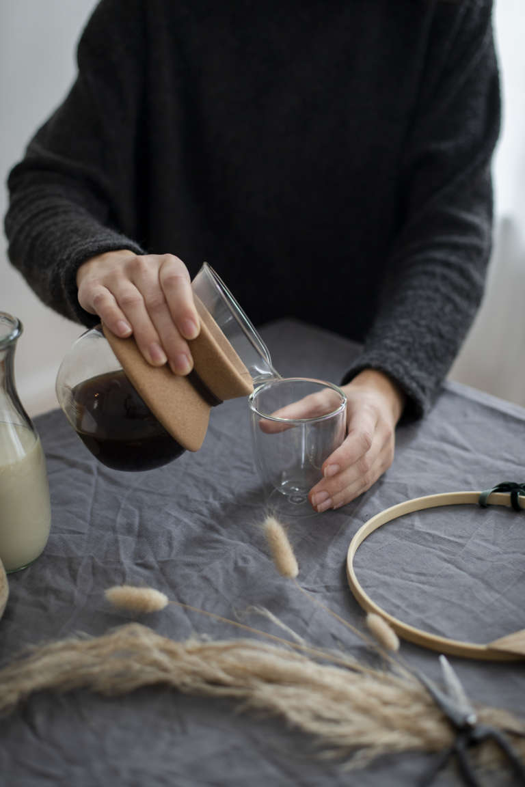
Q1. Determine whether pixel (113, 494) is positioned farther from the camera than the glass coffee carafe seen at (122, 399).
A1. Yes

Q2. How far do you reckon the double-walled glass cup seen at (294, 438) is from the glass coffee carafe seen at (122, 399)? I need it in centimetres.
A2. The actual distance between the double-walled glass cup seen at (294, 438) and the glass coffee carafe seen at (122, 399) is close to 15.5 cm.

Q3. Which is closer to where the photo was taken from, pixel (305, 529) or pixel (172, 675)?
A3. Looking at pixel (305, 529) and pixel (172, 675), what sits nearer the lens is pixel (172, 675).

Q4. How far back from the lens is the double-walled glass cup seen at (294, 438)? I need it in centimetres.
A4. The depth of the double-walled glass cup seen at (294, 438) is 78.2 cm.

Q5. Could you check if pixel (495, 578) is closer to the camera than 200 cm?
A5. Yes

